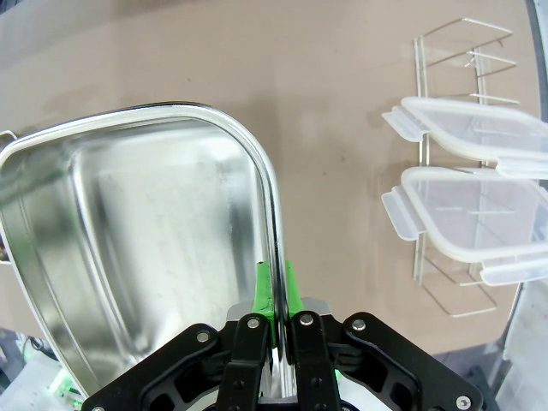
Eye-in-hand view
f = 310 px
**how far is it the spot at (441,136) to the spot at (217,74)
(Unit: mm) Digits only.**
241

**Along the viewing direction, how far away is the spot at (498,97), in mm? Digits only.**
308

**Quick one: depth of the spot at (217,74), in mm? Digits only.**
320

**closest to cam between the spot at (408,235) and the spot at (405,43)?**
spot at (408,235)

